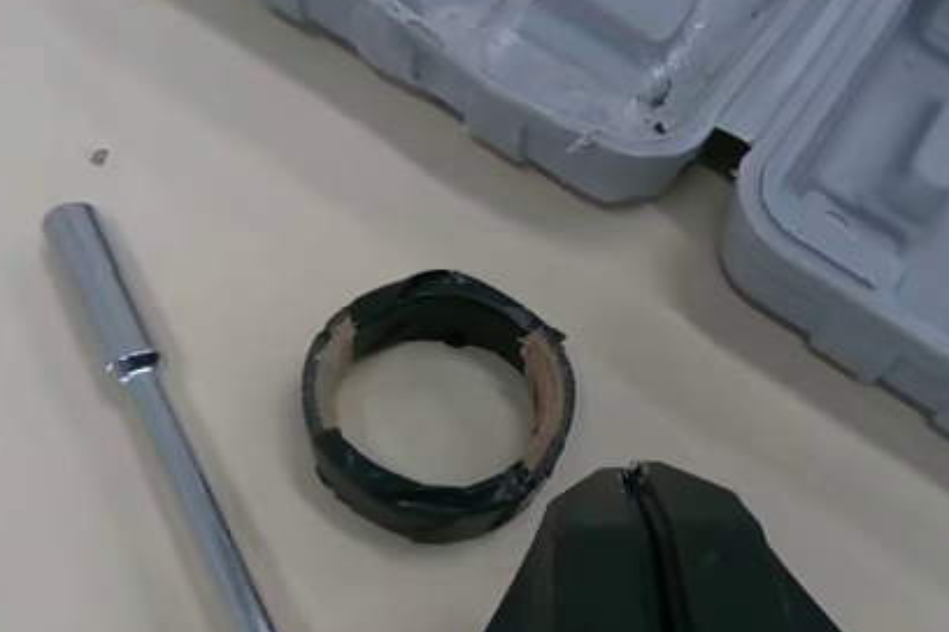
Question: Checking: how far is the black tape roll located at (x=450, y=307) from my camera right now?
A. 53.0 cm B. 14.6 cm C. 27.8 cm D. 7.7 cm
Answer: B. 14.6 cm

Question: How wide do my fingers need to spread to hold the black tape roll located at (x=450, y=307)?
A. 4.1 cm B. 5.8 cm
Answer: A. 4.1 cm

